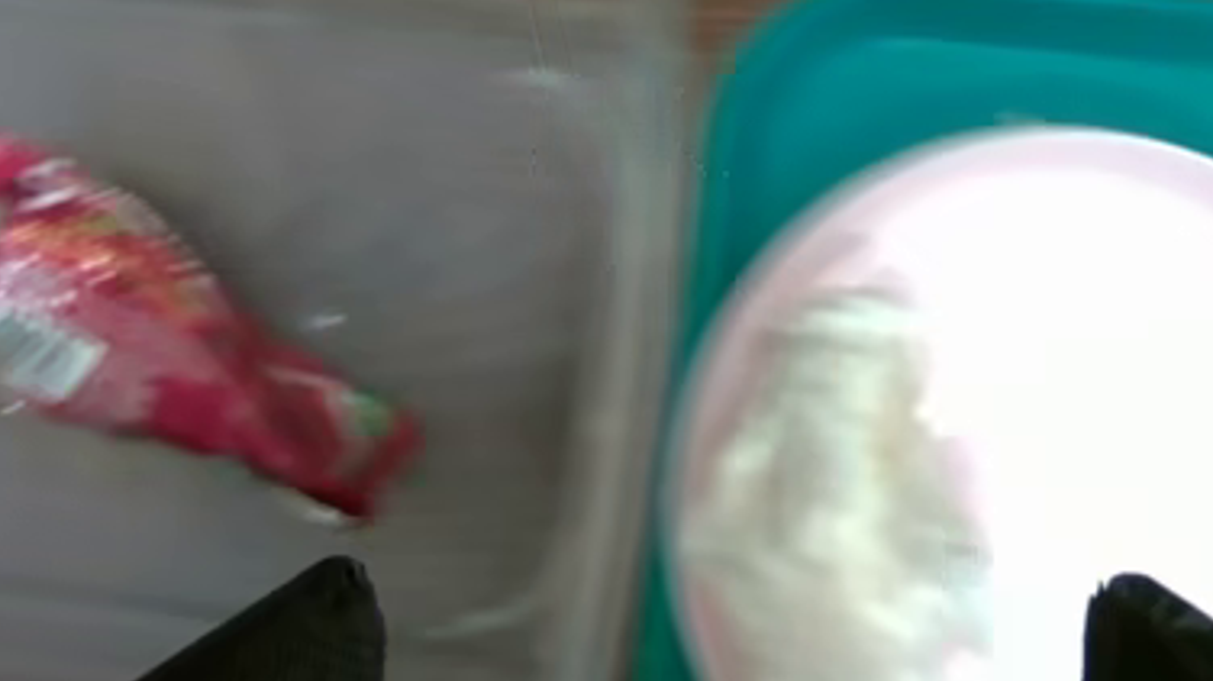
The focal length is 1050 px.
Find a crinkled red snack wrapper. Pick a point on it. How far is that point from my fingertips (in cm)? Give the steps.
Where the fingertips would meet: at (730, 617), depth ~ 9.5 cm
Crinkled red snack wrapper: at (156, 334), depth ~ 24.9 cm
Forward = object depth - fingertip depth = 24.9 - 9.5 = 15.4 cm
Right of the fingertips ~ -13.9 cm
Down from the fingertips ~ -1.3 cm
Distance = sqrt(forward**2 + right**2 + down**2) = sqrt(15.4**2 + (-13.9)**2 + (-1.3)**2) = 20.8 cm
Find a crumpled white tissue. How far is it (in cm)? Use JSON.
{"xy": [814, 466], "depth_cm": 26.3}
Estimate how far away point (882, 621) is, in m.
0.263
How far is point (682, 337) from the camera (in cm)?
26.6
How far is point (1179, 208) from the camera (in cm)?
25.5
